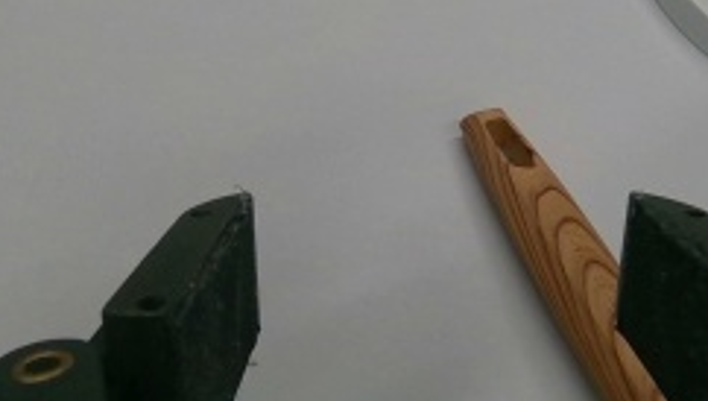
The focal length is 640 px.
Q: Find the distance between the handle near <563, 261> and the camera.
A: 6.4 in
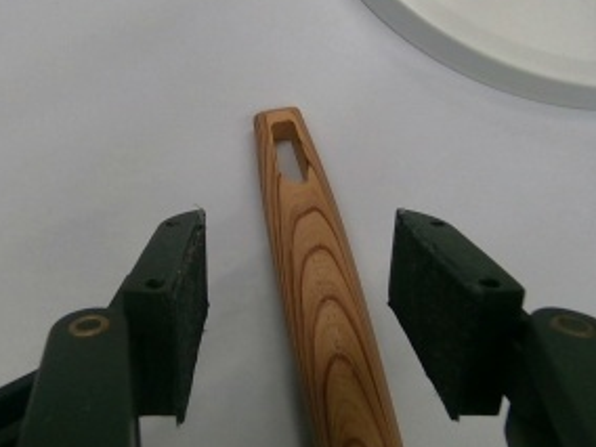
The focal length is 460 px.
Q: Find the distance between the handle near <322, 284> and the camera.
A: 5.1 in
